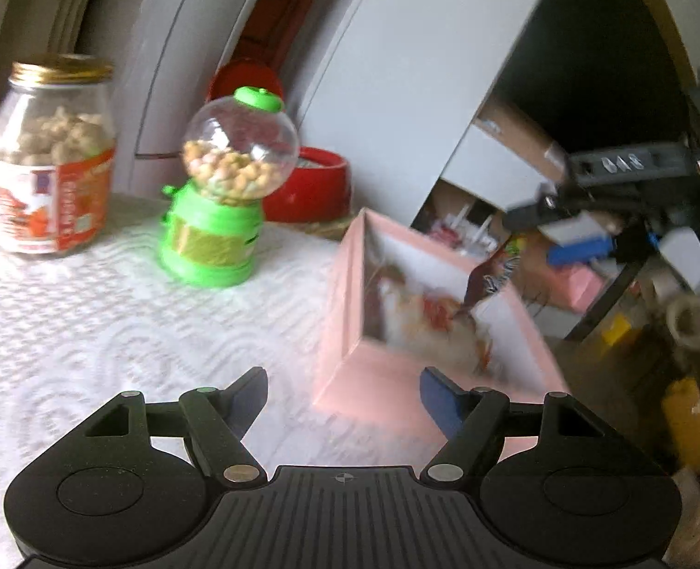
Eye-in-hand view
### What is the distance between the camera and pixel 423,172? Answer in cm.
Estimated at 93.1 cm.

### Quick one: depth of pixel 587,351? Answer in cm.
I'd estimate 208.4 cm.

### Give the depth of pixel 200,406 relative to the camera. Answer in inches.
Looks like 3.3 in.

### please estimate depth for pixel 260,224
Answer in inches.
The depth is 10.4 in.

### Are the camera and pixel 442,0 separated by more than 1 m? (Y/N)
N

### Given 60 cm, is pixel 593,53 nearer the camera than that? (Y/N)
N

